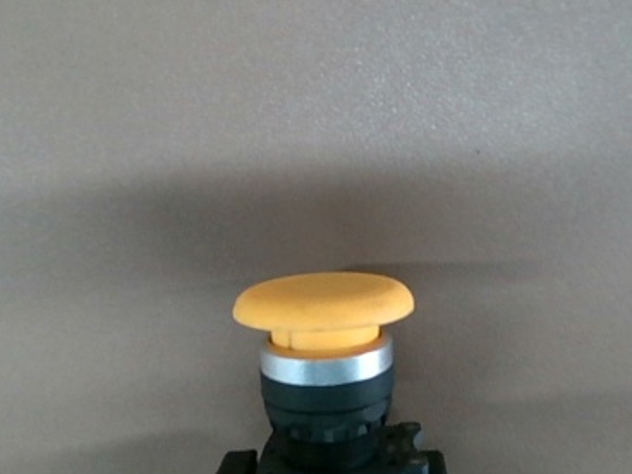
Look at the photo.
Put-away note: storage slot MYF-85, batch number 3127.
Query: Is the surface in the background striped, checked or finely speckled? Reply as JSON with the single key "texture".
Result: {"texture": "finely speckled"}
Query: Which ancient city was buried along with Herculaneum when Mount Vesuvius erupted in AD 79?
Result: Pompeii was buried along with Herculaneum.
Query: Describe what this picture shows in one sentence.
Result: A yellow mushroom-shaped push button with a silver ring and a black body is seen against a plain greyish-brown surface.
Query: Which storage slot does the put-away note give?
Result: The storage slot is MYF-85.
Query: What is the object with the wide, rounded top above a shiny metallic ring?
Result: It looks like a mushroom-head push button.
Query: Range to the cap at pixel [323, 303]?
Result: 142 mm
